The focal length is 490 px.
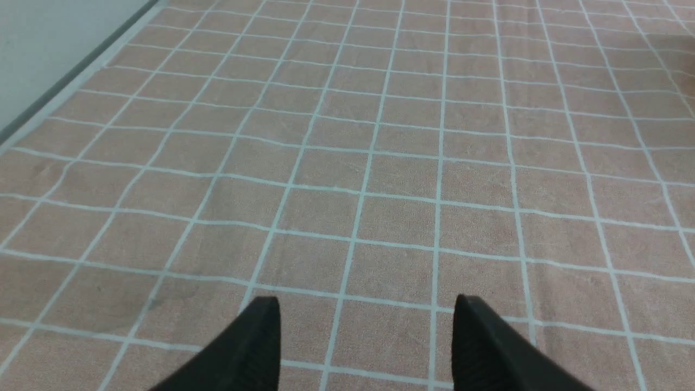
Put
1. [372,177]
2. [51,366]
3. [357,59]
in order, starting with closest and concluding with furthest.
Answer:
1. [51,366]
2. [372,177]
3. [357,59]

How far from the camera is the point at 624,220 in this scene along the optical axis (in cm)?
29.1

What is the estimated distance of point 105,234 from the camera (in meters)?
0.279

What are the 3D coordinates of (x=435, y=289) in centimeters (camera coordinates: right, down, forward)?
(4.4, 4.6, 25.5)

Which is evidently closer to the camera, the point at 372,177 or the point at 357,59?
the point at 372,177

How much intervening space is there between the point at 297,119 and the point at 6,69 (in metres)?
0.236

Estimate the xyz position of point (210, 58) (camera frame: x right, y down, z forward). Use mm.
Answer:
(-121, -124, 424)

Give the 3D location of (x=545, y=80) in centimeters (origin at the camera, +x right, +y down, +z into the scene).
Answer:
(16.0, -10.0, 40.4)

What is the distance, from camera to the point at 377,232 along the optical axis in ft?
0.929

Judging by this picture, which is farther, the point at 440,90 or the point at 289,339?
the point at 440,90

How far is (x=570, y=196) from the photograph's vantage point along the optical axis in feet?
1.002

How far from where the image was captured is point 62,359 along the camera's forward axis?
224 millimetres

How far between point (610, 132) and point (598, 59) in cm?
11.0

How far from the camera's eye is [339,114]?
368 mm

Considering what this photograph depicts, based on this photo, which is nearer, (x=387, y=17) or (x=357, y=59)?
(x=357, y=59)

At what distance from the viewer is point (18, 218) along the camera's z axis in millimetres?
286

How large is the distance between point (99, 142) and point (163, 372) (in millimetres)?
189

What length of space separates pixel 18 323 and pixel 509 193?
0.906ft

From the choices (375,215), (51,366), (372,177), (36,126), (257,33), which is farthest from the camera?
(257,33)

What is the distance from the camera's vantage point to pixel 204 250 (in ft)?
0.890

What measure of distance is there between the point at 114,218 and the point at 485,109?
0.267m

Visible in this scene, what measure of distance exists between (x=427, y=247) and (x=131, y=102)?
0.253m

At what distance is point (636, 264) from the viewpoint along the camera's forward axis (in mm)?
268
